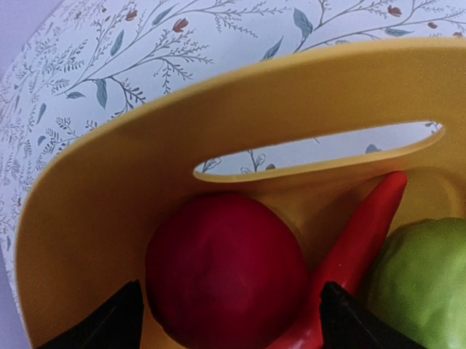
State the lateral offset of the red chili with respect to the gripper tips. In mm, please.
right 54
The green apple — left of the gripper or not? Reply YES or NO.
NO
How far off are the gripper fingertips from the red fruit? In mm, please.
21
What is the forward (approach-axis) distance from the jaw tips to the red chili? In mm, please.
12
